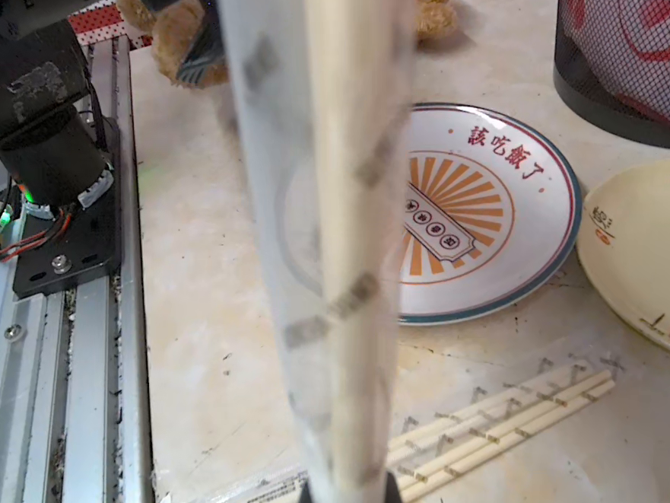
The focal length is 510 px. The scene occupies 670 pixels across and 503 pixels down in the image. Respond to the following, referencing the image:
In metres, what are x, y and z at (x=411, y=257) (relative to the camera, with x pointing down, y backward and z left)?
(0.003, -0.324, -0.049)

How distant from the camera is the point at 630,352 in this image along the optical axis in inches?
10.40

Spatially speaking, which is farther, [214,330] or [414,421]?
[214,330]

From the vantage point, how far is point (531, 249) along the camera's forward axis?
0.302m

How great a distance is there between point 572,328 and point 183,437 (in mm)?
216

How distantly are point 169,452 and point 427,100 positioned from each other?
0.336 m

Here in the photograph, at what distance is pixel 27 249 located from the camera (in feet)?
1.223

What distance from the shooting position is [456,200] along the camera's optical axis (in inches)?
13.87

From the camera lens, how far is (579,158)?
0.375 metres

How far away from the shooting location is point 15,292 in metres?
0.351

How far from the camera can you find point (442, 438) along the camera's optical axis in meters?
0.249

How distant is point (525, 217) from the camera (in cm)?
32.8

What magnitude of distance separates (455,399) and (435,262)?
0.085m

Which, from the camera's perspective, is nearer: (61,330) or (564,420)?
(564,420)

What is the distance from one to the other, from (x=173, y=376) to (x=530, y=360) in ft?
0.651

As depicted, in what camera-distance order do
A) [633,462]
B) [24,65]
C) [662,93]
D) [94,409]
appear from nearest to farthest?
[633,462], [94,409], [24,65], [662,93]

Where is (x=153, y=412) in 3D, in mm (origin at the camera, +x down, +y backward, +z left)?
(82, -286, 100)

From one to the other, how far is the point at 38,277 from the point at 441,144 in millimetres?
306

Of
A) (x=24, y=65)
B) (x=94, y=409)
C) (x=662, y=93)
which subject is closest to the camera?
(x=94, y=409)

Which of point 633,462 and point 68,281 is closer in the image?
point 633,462

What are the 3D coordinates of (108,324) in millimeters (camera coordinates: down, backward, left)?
(43, -333, 145)

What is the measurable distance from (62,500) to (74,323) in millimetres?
109

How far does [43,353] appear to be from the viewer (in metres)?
0.321
